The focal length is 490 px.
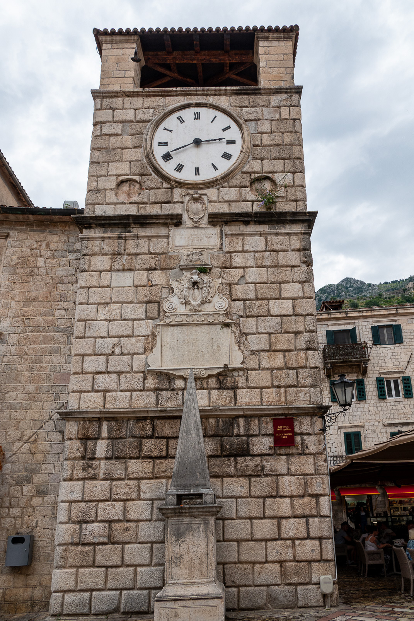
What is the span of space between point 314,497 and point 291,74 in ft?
24.0

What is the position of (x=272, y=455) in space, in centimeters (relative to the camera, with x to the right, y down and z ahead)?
(93, 206, 692)

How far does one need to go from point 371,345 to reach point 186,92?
51.9 feet

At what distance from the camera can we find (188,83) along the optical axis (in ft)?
37.0

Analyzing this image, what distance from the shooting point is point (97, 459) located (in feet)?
22.7

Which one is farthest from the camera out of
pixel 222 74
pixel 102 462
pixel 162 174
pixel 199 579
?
pixel 222 74

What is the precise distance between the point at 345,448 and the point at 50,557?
14809 millimetres

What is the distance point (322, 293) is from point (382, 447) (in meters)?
70.0

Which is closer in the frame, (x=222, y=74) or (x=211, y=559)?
(x=211, y=559)

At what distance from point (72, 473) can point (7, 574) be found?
283 cm

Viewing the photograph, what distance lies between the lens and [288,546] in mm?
6574

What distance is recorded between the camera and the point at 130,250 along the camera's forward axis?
7.95m

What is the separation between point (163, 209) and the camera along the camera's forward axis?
8.14 meters

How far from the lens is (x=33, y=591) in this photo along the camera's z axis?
8.06 m

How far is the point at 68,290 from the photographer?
30.7ft

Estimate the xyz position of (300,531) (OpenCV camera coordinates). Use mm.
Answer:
(1272, 3003, 6629)

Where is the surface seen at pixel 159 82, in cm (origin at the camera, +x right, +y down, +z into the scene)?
(-109, -518, 1108)

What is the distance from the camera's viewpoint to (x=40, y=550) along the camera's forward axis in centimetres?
816

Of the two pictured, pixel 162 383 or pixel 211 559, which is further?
pixel 162 383

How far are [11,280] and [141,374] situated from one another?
12.6 ft

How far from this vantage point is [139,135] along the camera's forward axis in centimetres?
862

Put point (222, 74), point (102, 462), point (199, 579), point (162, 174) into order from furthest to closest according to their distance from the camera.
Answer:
point (222, 74), point (162, 174), point (102, 462), point (199, 579)
